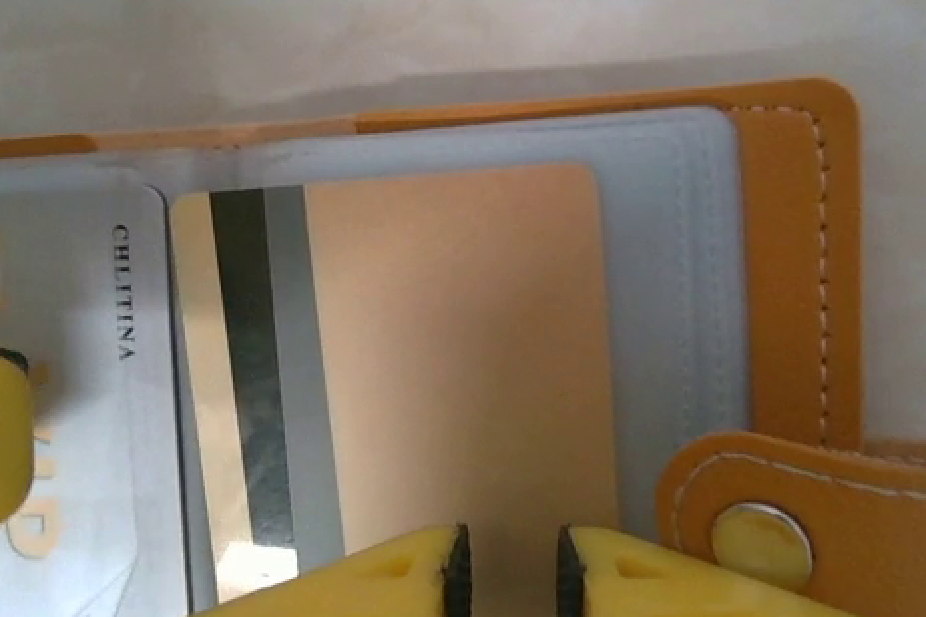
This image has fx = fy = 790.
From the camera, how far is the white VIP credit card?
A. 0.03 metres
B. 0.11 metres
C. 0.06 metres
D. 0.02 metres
B
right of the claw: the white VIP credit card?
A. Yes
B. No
B
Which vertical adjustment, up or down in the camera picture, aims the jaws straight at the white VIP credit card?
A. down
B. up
B
